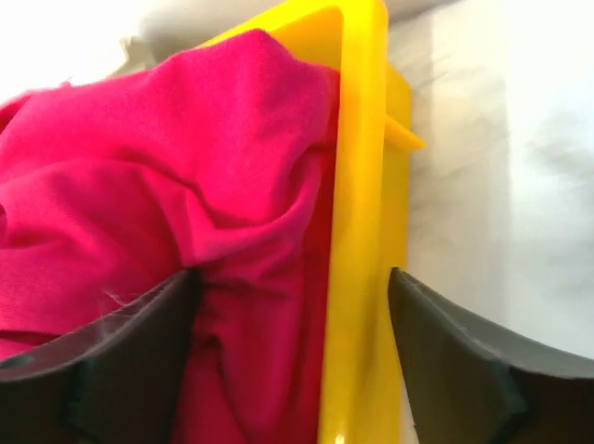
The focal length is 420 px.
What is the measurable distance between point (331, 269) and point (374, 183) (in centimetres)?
3.0

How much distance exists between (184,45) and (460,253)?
19.2 cm

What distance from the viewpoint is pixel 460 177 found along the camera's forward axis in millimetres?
174

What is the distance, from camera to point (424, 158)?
0.607ft

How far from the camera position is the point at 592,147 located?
0.145 meters

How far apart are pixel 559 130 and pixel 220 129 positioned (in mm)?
122

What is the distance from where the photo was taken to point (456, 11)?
0.186 meters

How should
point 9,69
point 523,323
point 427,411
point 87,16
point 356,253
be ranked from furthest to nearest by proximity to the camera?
point 9,69, point 87,16, point 523,323, point 356,253, point 427,411

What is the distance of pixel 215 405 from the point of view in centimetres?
12.4

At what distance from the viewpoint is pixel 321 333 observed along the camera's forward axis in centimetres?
13.2

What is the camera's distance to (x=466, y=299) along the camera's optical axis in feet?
0.538

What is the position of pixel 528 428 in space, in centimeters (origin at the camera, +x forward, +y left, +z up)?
(6.1, -3.4, -3.0)

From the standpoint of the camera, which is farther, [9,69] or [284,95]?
[9,69]

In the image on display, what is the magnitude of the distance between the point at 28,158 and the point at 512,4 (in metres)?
0.191

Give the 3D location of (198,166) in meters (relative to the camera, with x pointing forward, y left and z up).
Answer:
(0.129, 0.030, 0.017)

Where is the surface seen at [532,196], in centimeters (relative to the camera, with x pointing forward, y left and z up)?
(15.5, -8.7, 1.0)

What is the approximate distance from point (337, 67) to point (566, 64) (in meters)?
0.084

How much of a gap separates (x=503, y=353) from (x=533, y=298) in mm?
86

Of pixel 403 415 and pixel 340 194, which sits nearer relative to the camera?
pixel 340 194

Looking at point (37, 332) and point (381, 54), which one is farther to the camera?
point (381, 54)

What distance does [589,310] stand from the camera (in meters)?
0.138

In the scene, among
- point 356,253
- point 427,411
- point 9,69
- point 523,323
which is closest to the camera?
point 427,411

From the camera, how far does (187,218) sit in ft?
0.425
